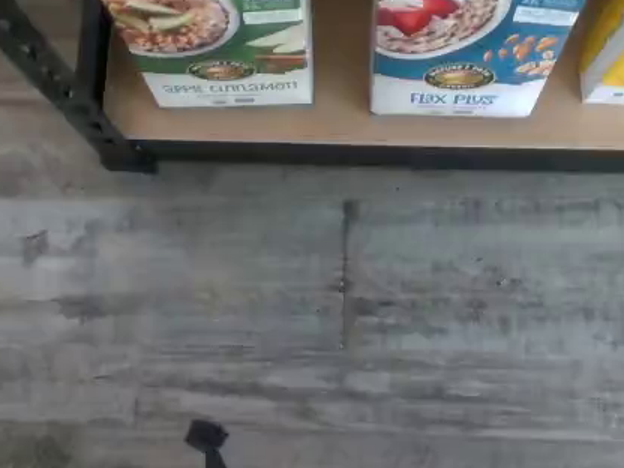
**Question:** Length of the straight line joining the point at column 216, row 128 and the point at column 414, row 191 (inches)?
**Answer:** 7.3

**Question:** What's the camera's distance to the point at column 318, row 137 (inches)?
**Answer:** 28.7

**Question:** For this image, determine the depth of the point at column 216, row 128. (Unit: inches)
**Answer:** 28.9

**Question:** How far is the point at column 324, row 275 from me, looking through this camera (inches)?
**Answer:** 30.9

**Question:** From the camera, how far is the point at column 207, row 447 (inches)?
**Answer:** 30.1

